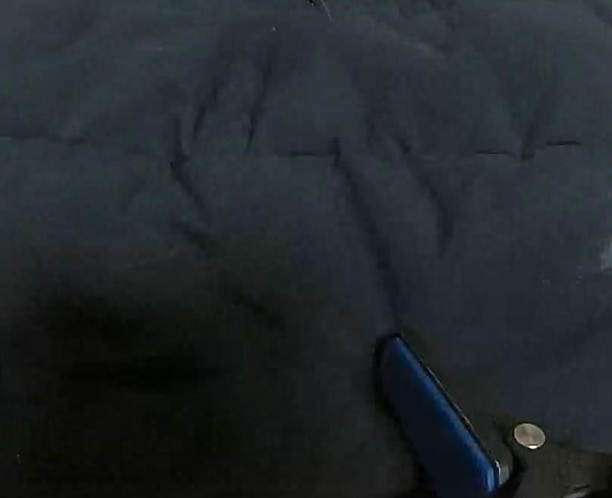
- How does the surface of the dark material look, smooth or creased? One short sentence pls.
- It's creased, with several folds and wrinkles across it.
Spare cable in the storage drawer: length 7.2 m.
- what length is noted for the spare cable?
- 7.2 m
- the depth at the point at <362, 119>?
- Around 17.0 centimetres
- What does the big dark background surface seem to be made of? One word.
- Fabric
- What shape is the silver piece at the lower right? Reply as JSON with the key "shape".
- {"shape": "round"}
